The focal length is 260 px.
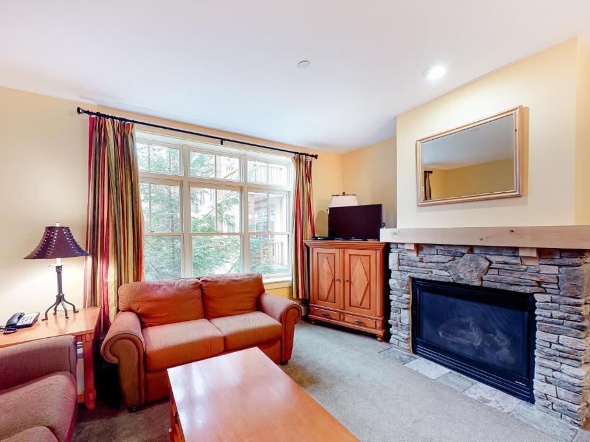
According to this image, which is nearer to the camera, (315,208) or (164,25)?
(164,25)

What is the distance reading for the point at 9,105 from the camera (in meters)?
2.23

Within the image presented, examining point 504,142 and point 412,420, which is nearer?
point 412,420

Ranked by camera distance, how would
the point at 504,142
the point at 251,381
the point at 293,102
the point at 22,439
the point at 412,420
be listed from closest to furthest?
1. the point at 22,439
2. the point at 251,381
3. the point at 412,420
4. the point at 504,142
5. the point at 293,102

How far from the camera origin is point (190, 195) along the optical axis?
3.20 m

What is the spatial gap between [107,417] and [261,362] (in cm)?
121

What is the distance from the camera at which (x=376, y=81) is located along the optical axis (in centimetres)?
235

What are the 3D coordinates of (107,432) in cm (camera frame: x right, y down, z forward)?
(-123, 139, 168)

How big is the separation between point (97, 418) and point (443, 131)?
147 inches

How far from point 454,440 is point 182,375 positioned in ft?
5.68

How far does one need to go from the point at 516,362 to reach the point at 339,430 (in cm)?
186

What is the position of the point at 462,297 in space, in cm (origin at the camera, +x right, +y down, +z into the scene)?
(155, 71, 250)

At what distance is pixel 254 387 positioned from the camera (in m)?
1.46

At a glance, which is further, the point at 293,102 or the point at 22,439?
the point at 293,102

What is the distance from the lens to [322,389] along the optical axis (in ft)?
7.11

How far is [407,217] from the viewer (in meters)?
2.92

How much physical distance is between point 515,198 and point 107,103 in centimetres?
380

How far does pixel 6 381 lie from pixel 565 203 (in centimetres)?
374

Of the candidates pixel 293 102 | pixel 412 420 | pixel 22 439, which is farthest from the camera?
pixel 293 102

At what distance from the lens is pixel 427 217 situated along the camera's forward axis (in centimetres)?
274

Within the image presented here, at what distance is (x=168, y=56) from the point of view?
1961mm

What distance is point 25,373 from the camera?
1522 millimetres

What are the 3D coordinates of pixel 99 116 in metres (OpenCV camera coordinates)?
(-1.93, -1.03, 2.52)
